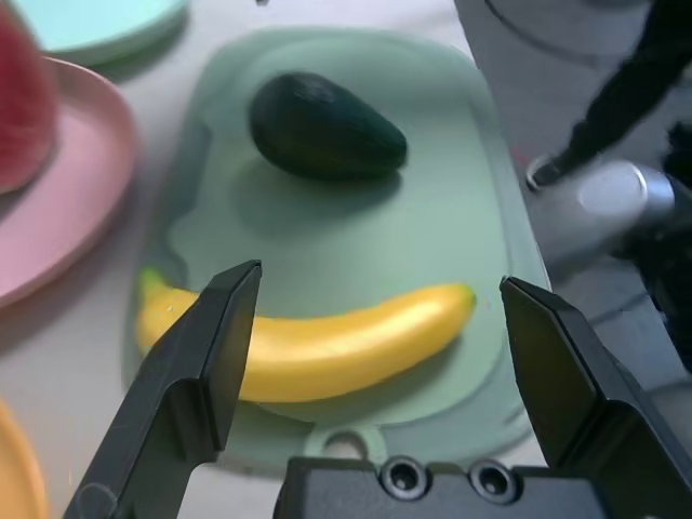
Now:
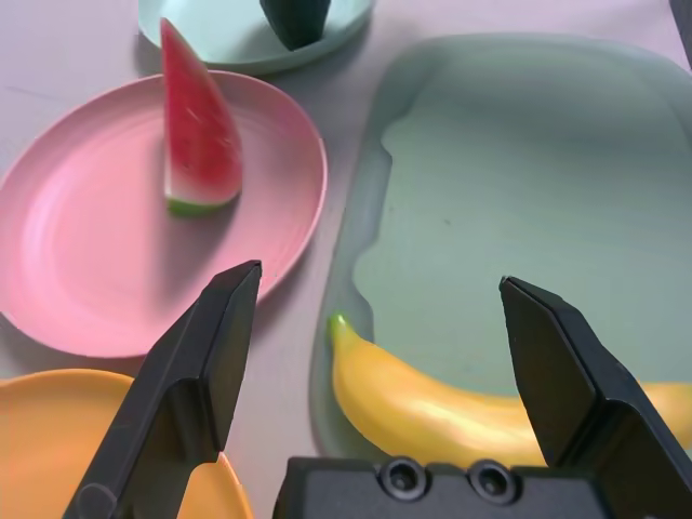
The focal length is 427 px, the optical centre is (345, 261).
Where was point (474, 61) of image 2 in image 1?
[291, 49]
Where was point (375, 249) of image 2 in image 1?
[194, 214]
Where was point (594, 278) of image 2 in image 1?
[396, 220]
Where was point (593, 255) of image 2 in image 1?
[395, 202]
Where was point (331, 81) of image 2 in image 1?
[152, 67]
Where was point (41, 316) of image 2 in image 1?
out of view
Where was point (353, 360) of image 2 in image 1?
[153, 306]
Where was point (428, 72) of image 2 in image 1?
[249, 59]
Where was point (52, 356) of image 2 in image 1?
out of view
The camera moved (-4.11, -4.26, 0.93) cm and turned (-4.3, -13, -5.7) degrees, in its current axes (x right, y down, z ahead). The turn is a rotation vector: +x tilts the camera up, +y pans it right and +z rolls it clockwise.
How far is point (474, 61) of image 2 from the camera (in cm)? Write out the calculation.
In image 1: (291, 49)
Lens distortion: small
With the camera's turn undone = (291, 49) rotated by (4.3, 13, 5.7) degrees = (412, 7)
Shift in x = 412 − 474 = -62 px
Pixels from centre = 412 − 345 = 67 px
Depth = (focal length × move right − pixels from centre × move ahead) / shift = (427 × (-4.11) − 67 × 0.93) / (-62) = (-1754.97 − 62.31) / (-62) = -1817.28 / (-62) = 29.3 cm
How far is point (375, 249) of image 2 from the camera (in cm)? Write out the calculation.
In image 1: (194, 214)
Lens distortion: small
With the camera's turn undone = (194, 214) rotated by (4.3, 13, 5.7) degrees = (302, 175)
Shift in y = 175 − 249 = -74 px
Pixels from centre = 175 − 261 = -86 px
Depth = (focal length × move down − pixels from centre × move ahead) / shift = (427 × (-4.26) − (-86) × 0.93) / (-74) = (-1819.02 − (-79.98)) / (-74) = -1739.04 / (-74) = 23.5 cm
